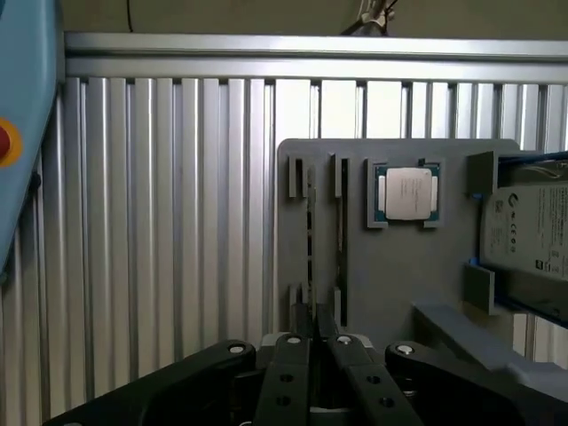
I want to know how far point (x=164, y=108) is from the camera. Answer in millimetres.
300mm
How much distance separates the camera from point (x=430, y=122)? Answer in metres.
0.303m
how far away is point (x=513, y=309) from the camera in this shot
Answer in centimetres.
25.8cm
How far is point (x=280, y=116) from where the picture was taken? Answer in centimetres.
30.2cm
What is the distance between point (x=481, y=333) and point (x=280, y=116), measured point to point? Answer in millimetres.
224mm
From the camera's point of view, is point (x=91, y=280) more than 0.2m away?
yes
